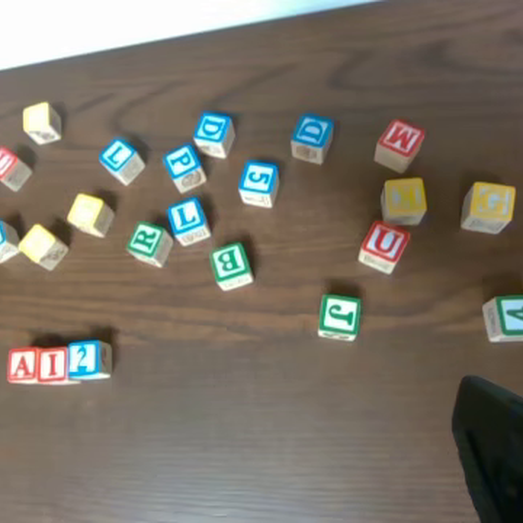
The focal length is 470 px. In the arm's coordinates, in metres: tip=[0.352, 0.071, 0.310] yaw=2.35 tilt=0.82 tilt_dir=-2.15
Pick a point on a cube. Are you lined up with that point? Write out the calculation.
Cube: at (515, 317)
Going straight down, the gripper lands at: (286, 438)
Error right in the image ≈ 0.175 m
Error up in the image ≈ 0.083 m
Image right, in the arm's axes = (cos(yaw), sin(yaw)) = (cos(2.35), sin(2.35)) = (-0.703, 0.711)
Image up, in the arm's axes = (-sin(yaw), cos(yaw)) = (-0.711, -0.703)
Move = error right · image right + error up · image up = 0.175 · (-0.703, 0.711) + 0.083 · (-0.711, -0.703) = (-0.182, 0.066) m
Goal = tip + move = (0.352, 0.071) + (-0.182, 0.066) = (0.170, 0.137) m
Length of the move = √((-0.182)² + 0.066²) = 0.194 m
Lined up (within 0.02 m)? 0.194 ≥ 0.02, so no
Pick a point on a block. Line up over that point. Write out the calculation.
Block: at (488, 198)
Going straight down, the gripper lands at: (286, 438)
Error right in the image ≈ 0.174 m
Error up in the image ≈ 0.181 m
Image right, in the arm's axes = (cos(yaw), sin(yaw)) = (cos(2.35), sin(2.35)) = (-0.703, 0.711)
Image up, in the arm's axes = (-sin(yaw), cos(yaw)) = (-0.711, -0.703)
Move = error right · image right + error up · image up = 0.174 · (-0.703, 0.711) + 0.181 · (-0.711, -0.703) = (-0.251, -0.004) m
Goal = tip + move = (0.352, 0.071) + (-0.251, -0.004) = (0.101, 0.067) m
Length of the move = √((-0.251)² + (-0.004)²) = 0.251 m
Lined up to begin with (within 0.02 m)? 0.251 ≥ 0.02, so no
